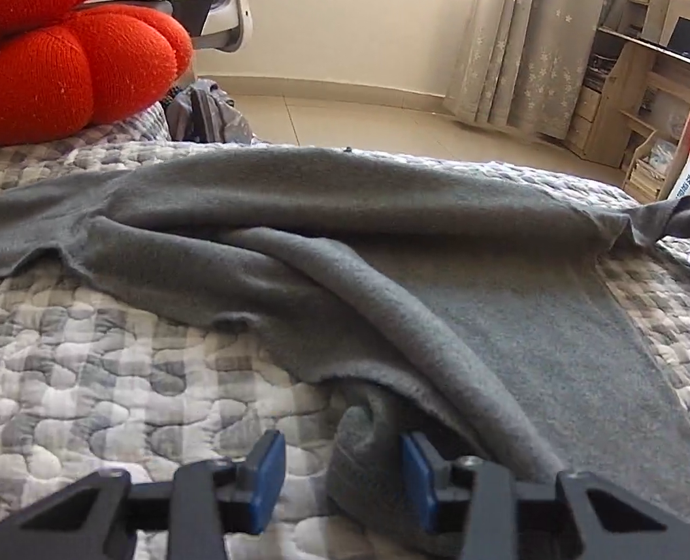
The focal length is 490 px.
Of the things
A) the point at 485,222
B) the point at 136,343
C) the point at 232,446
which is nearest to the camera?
the point at 232,446

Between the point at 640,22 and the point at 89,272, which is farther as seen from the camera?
the point at 640,22

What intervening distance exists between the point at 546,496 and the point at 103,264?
0.772ft

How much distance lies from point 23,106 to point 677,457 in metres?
0.574

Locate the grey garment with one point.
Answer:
(413, 284)

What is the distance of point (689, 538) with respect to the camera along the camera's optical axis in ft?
0.174

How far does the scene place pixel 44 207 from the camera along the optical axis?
280 millimetres

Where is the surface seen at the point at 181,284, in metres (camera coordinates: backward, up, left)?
(-0.232, -0.001, 0.080)

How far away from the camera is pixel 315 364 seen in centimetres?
20.2

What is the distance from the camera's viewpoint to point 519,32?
1953 millimetres

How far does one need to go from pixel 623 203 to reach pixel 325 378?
0.472m

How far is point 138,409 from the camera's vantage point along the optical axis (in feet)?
0.579

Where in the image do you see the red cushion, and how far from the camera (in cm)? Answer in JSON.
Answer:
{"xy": [40, 49], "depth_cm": 38.1}

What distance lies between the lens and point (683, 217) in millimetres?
354

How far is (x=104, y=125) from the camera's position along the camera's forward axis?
0.495 metres

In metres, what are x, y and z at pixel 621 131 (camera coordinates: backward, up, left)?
(-2.192, 0.811, -1.441)

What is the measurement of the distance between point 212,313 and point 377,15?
89.09 inches

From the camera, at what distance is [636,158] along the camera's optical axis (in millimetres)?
1895
